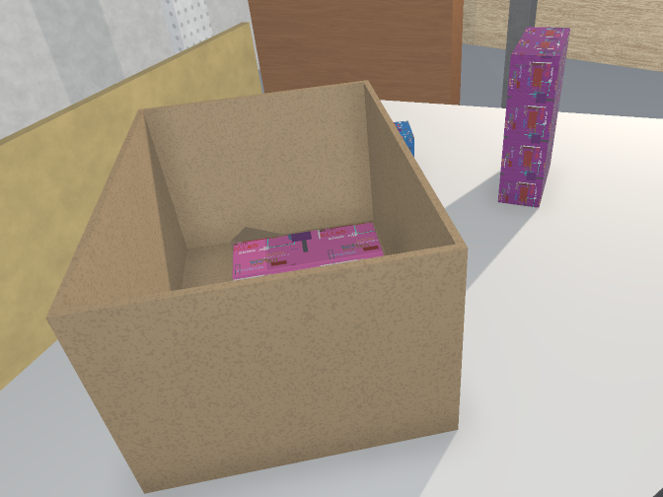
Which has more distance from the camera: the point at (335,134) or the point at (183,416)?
the point at (335,134)

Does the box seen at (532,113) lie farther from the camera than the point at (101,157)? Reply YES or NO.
NO

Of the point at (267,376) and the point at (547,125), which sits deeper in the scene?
the point at (547,125)

